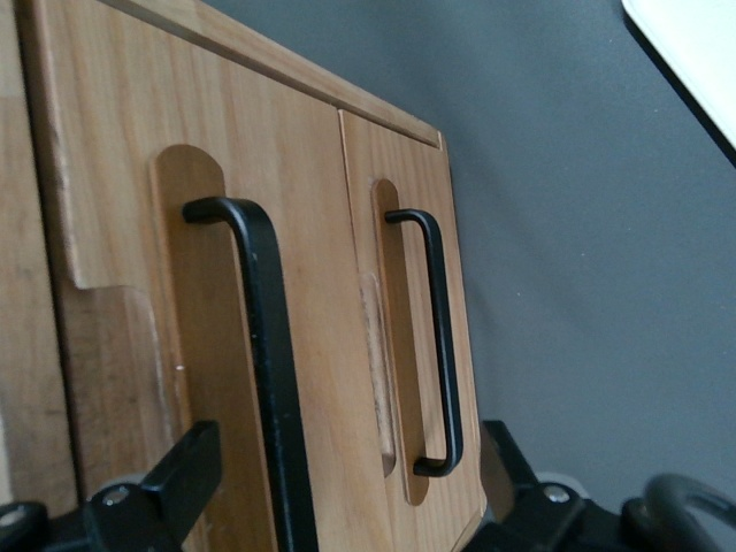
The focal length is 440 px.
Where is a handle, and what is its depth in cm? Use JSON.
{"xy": [251, 227], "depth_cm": 13.9}
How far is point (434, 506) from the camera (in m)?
0.300
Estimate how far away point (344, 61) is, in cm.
43.7
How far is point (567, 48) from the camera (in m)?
0.337
